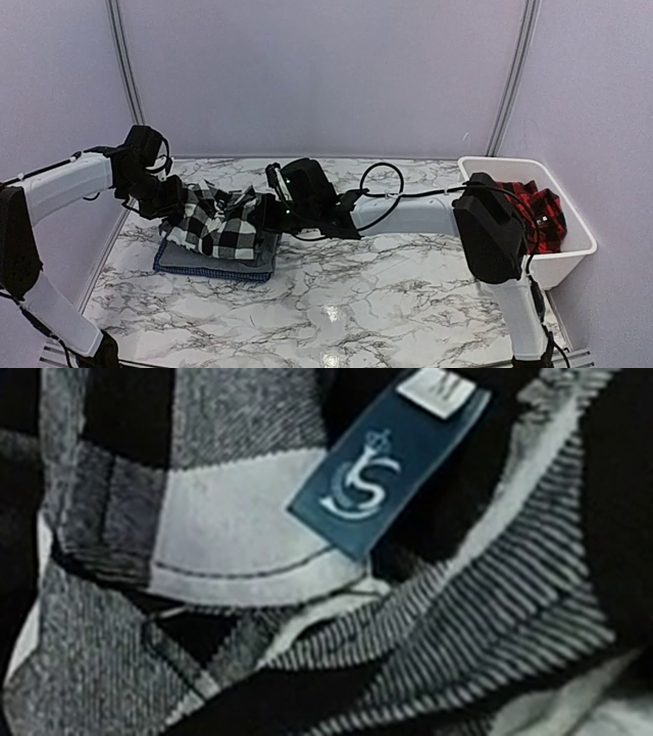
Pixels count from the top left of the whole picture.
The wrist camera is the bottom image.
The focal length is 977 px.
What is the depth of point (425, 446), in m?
0.155
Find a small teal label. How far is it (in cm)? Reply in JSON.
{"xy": [382, 463], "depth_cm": 15.5}
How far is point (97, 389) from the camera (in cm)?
17.4
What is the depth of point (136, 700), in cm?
16.2
